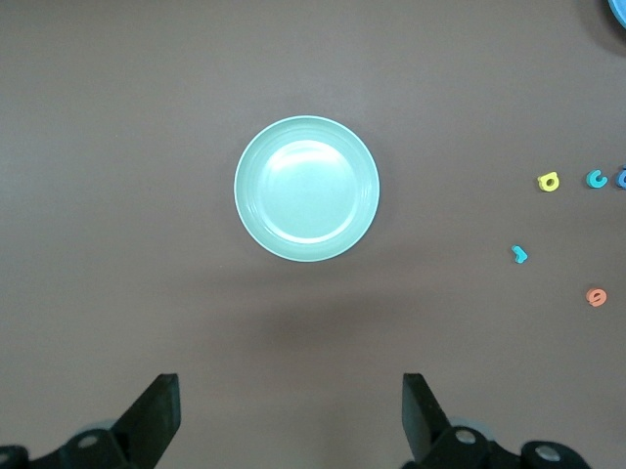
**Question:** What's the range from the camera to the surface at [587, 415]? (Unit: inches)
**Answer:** 23.4 inches

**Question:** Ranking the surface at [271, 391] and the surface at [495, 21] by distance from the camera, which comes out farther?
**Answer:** the surface at [271, 391]

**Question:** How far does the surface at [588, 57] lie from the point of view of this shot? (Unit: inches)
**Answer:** 20.1 inches

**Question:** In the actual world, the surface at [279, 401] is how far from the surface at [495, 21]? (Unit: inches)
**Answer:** 24.6 inches

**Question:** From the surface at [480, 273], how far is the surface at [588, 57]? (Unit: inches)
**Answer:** 12.8 inches

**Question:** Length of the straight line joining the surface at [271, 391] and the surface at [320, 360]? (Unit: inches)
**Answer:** 3.6 inches

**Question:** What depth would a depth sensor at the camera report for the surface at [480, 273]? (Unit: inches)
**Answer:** 21.9 inches

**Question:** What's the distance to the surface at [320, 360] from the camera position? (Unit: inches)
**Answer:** 22.7 inches

